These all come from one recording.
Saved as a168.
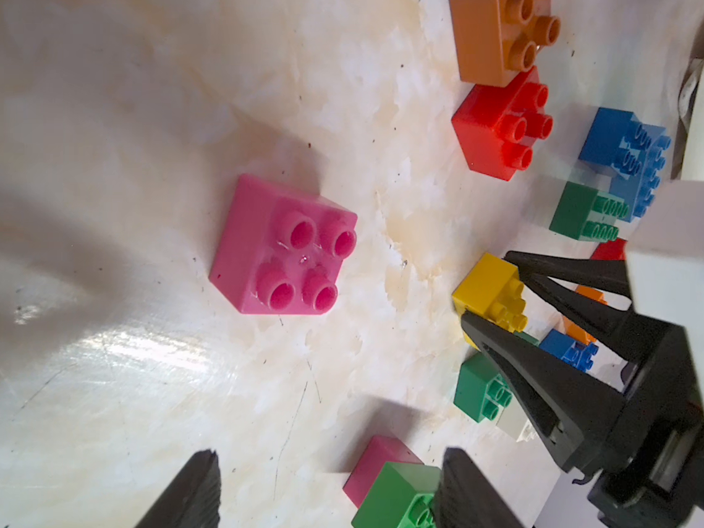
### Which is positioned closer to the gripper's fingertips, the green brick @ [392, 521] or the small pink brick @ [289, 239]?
The small pink brick

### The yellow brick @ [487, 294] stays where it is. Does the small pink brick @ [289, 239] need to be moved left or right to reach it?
Right

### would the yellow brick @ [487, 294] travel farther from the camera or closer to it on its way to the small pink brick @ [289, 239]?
Closer

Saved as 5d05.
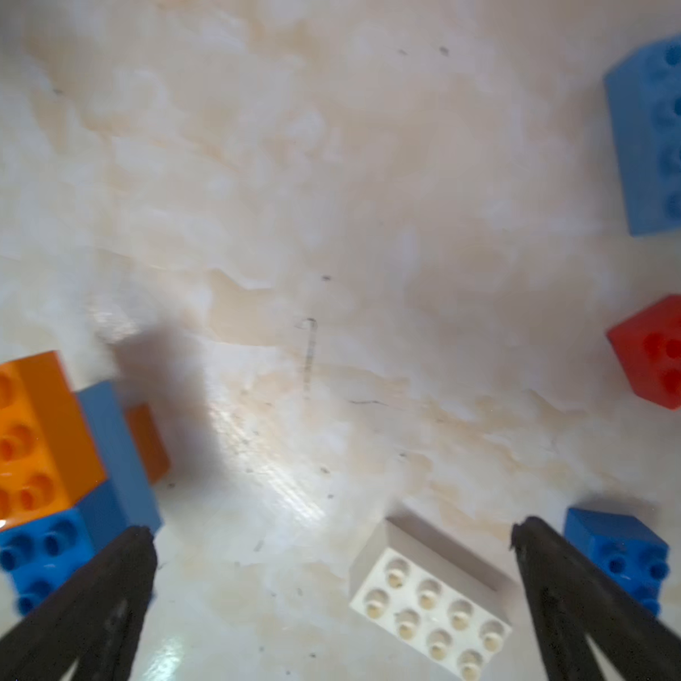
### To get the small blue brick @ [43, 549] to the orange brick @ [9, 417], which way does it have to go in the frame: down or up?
Up

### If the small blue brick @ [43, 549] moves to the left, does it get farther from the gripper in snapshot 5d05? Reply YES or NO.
YES

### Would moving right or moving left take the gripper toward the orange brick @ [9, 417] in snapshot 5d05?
Left

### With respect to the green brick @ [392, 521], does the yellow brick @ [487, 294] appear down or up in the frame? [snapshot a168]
Up

